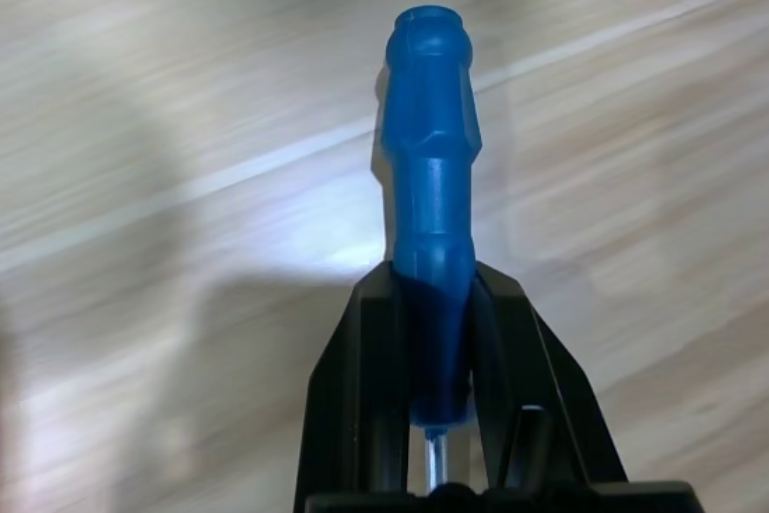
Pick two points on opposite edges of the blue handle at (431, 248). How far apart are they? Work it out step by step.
True span ≈ 9.7 cm
Edges: (431, 6), (431, 425)
Span in the image = 425 − 6 = 419 px
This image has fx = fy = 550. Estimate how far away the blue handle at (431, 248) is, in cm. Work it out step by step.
Distance from the camera = focal length × true span / span in the image = 550 × 9.7 / 419 = 12.7 cm
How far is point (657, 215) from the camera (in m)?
0.17
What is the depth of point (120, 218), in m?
0.14
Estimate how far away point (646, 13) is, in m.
0.17
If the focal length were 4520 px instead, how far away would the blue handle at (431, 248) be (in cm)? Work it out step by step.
Distance from the camera = focal length × true span / span in the image = 4520 × 9.7 / 419 = 104.6 cm
